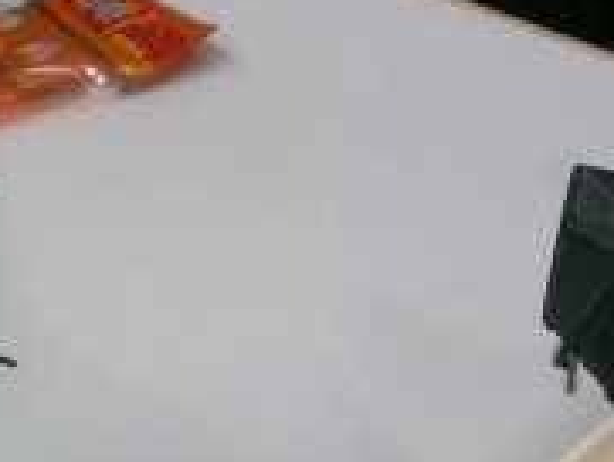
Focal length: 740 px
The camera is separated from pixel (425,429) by 30.1 cm.
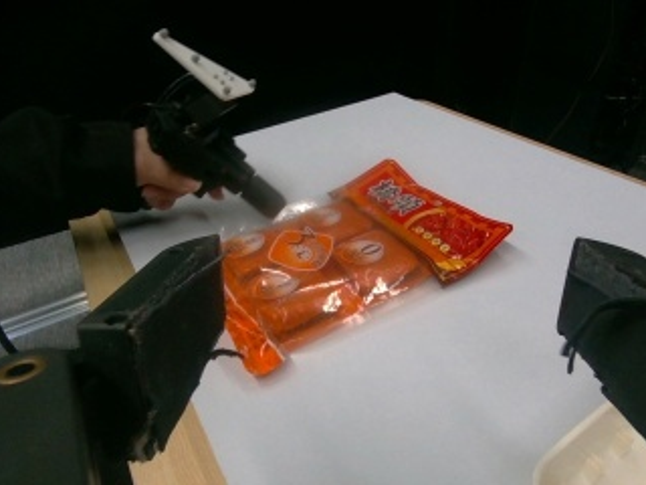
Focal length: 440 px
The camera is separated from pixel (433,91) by 166.3 cm.
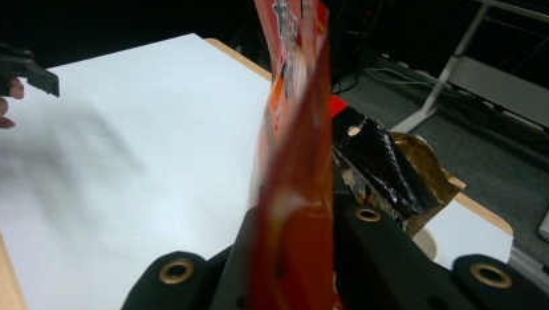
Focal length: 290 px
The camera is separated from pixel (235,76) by 63.5 cm.
